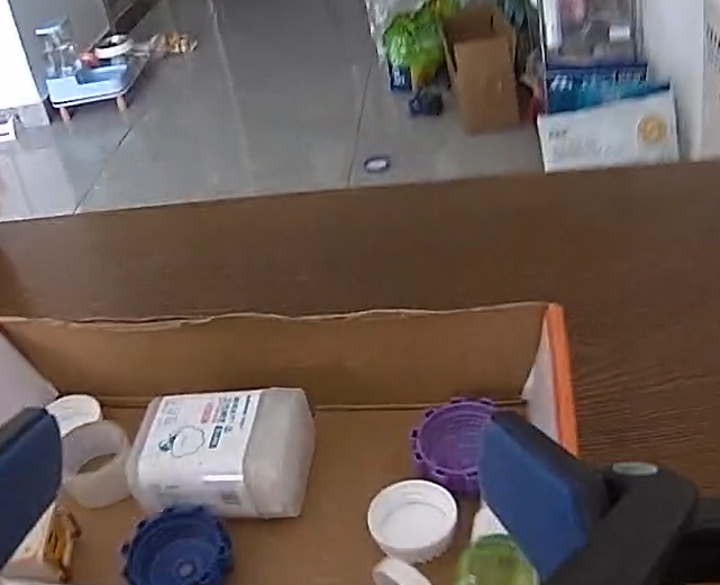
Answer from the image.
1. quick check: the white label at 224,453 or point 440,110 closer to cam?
The white label at 224,453
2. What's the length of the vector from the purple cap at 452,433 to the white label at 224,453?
About 11.1 cm
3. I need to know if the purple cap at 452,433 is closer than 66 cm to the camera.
Yes
